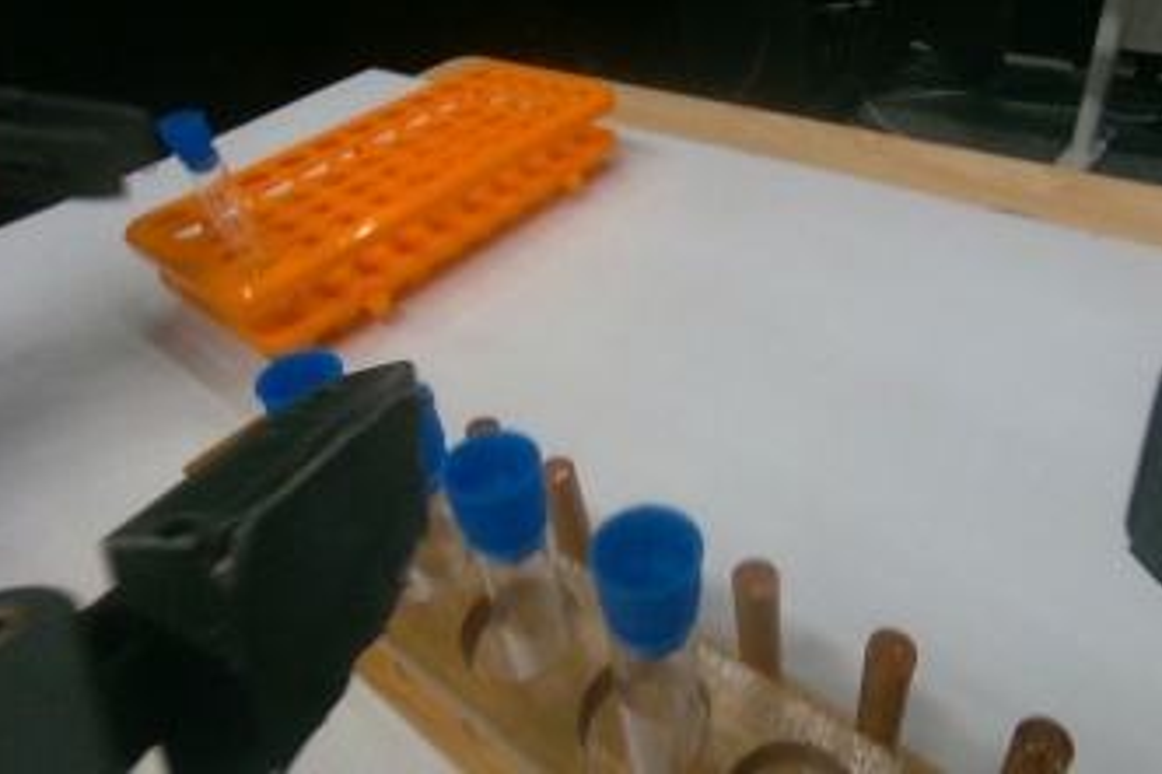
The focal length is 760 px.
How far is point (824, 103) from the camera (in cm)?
180.7
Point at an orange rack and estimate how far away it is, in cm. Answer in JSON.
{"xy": [376, 204], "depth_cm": 37.4}
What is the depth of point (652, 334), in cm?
34.6
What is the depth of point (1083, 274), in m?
0.349
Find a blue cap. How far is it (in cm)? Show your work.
Location: (645, 555)
Opposite edges: (645, 506), (645, 656)
Apparent size = 656 - 506 = 150 px
True size: about 2.1 cm
Distance from the camera = focal length * true size / apparent size = 760 * 2.1 / 150 = 10.6 cm
